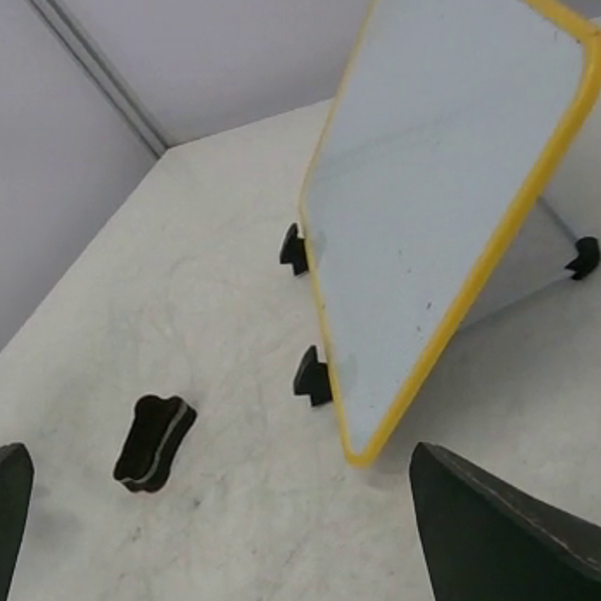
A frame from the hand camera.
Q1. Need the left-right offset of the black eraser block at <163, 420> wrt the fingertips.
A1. 42mm left

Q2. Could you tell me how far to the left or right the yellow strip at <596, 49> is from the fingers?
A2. 116mm right

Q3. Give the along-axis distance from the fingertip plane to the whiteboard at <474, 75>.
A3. 204mm

